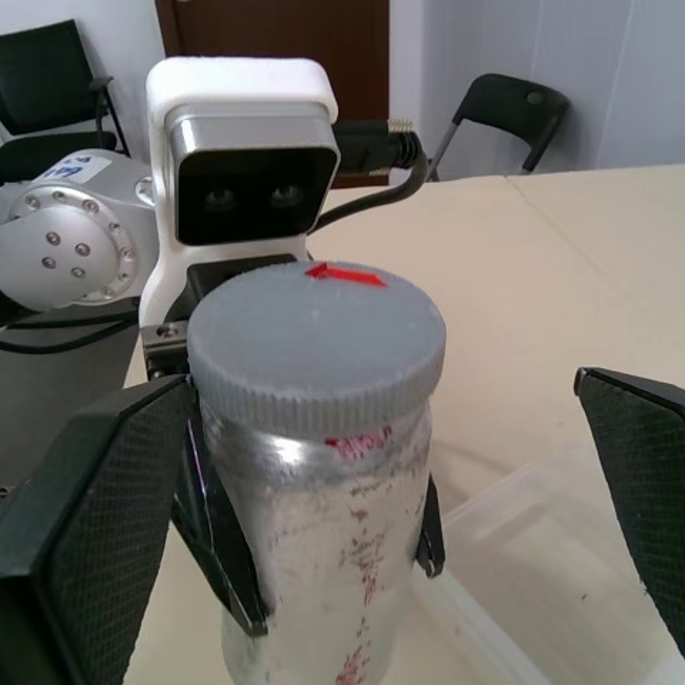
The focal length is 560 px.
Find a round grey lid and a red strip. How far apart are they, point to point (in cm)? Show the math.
Round grey lid: pixel (306, 348), depth ≈ 9.5 cm
Red strip: pixel (321, 271), depth ≈ 12.0 cm
Difference across the image ≈ 1.6 cm
Depth difference = 12.0 - 9.5 = 2.5 cm
Total distance = √(difference across the image² + depth difference²) = √(1.6² + 2.5²) = 3.0 cm
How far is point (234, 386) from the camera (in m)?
0.090
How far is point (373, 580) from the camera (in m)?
0.116
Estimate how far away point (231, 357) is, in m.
0.095
